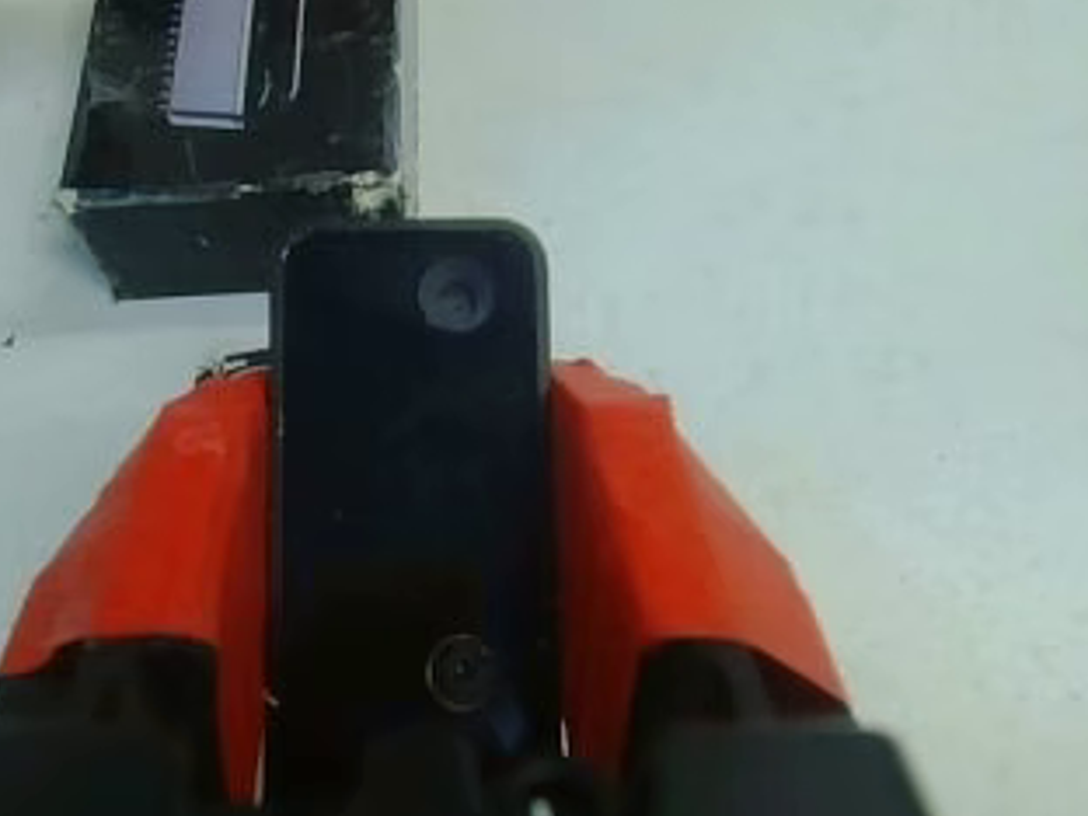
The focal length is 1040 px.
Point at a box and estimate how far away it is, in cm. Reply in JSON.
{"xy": [242, 109], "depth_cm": 16.6}
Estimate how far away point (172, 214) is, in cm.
16.3
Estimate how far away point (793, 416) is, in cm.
16.3
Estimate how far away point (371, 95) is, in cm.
16.4
